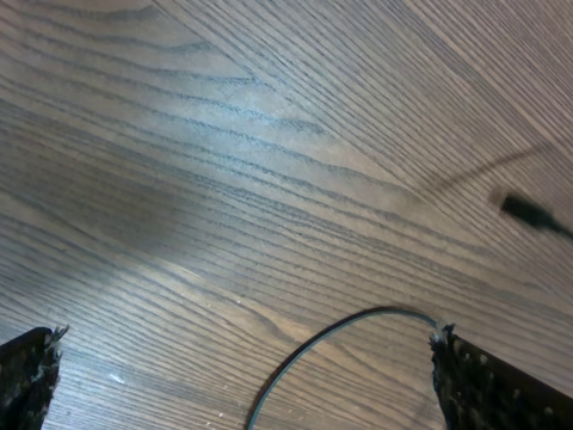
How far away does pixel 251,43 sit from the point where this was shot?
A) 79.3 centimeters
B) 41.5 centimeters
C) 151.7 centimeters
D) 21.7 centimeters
D

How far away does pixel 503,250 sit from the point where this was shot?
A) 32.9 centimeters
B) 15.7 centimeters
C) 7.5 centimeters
A

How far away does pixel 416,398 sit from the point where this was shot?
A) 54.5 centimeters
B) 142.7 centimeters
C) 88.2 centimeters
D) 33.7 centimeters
D

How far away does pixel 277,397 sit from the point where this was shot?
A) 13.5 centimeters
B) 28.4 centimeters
B

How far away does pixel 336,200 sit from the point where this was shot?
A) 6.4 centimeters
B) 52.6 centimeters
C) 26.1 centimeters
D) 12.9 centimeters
C

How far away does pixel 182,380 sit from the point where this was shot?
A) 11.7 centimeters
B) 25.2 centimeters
B

